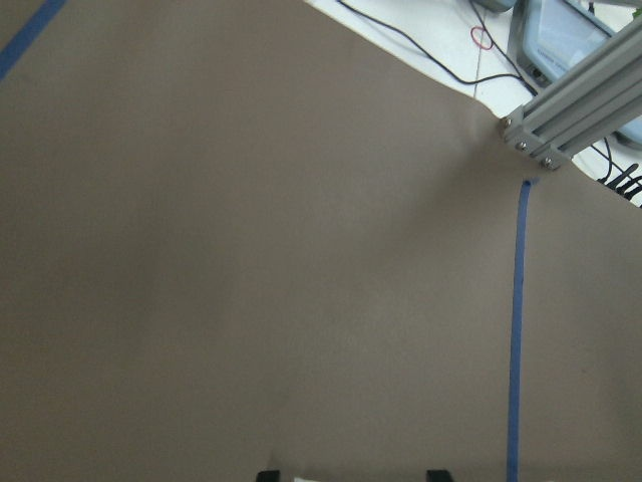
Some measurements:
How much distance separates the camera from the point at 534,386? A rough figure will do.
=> Depth: 36 centimetres.
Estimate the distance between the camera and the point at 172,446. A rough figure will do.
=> About 24 centimetres.
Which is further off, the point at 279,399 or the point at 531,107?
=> Looks like the point at 531,107.
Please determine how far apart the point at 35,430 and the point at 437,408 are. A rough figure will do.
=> Close to 24 centimetres.
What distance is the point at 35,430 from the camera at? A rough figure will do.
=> That's 22 centimetres.
